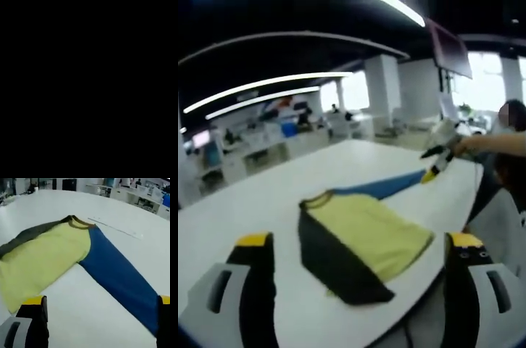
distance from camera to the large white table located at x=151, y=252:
329 mm
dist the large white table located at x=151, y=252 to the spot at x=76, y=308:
332 mm
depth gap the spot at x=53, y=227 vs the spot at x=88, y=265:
127 mm
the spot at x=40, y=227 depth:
399 mm
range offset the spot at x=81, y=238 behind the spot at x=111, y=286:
124 mm
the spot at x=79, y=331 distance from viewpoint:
173 mm
